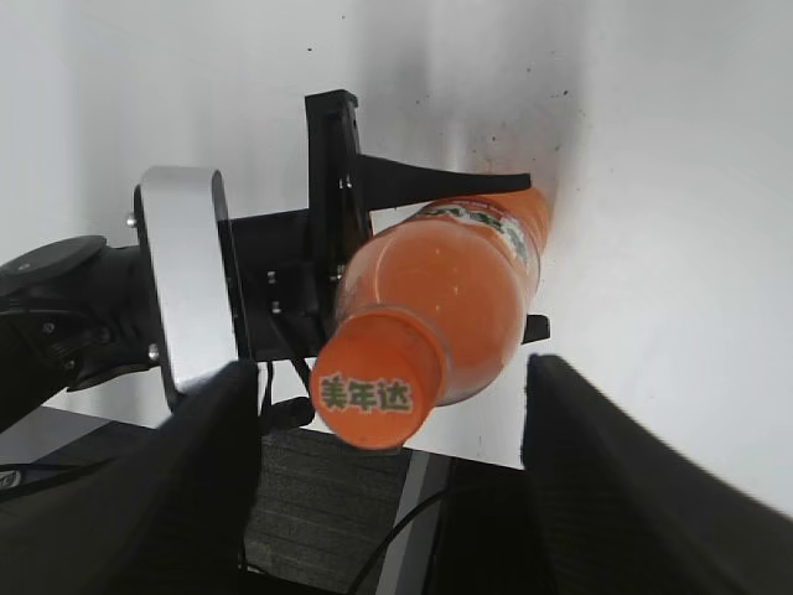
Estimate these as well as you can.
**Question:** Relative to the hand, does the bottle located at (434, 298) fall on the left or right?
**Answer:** Right, I think.

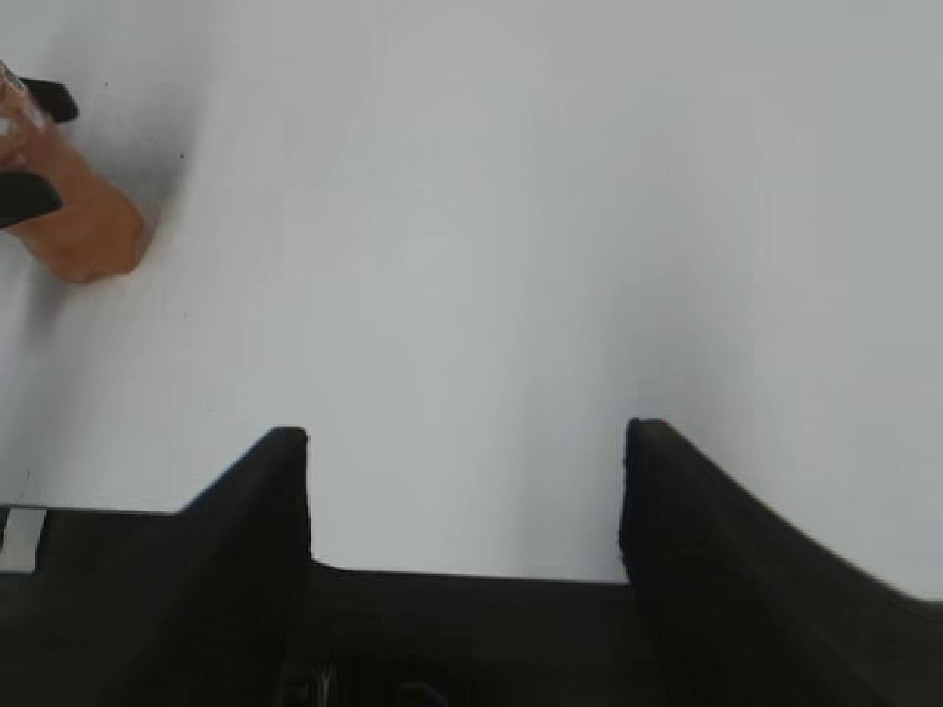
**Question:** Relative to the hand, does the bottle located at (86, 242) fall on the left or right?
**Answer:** Left, I think.

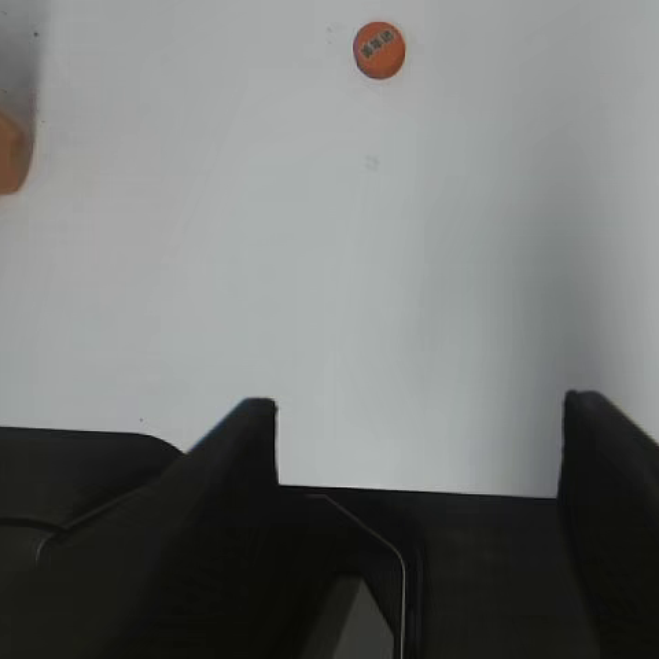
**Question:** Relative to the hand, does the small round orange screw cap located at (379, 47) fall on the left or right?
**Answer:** Left, I think.

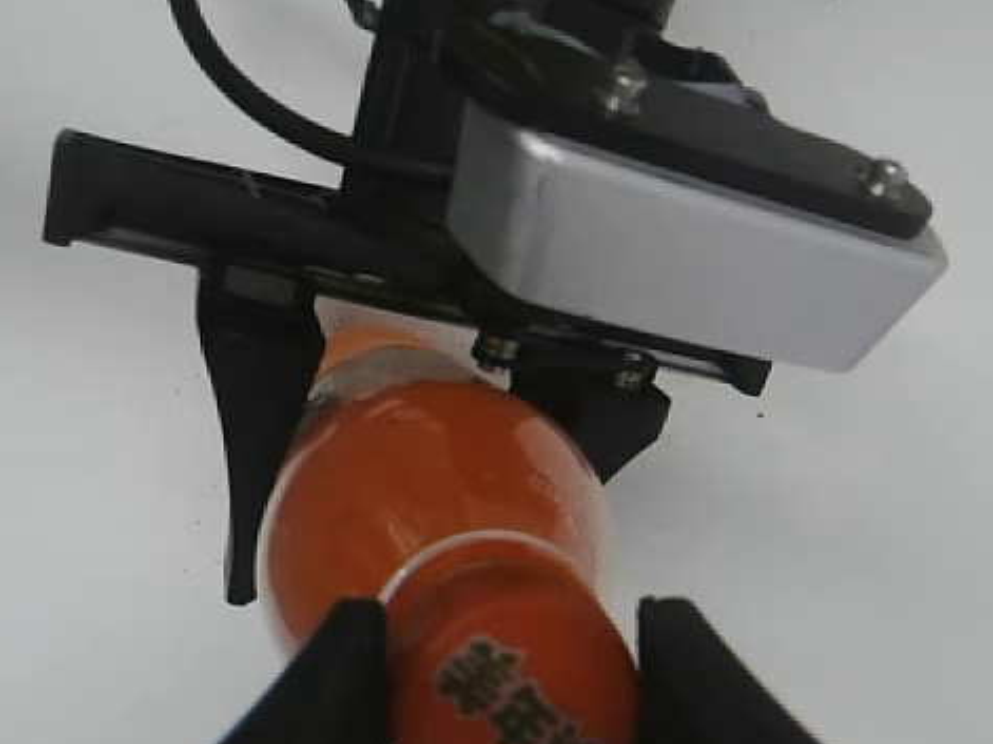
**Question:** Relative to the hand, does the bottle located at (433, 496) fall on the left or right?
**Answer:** Left, I think.

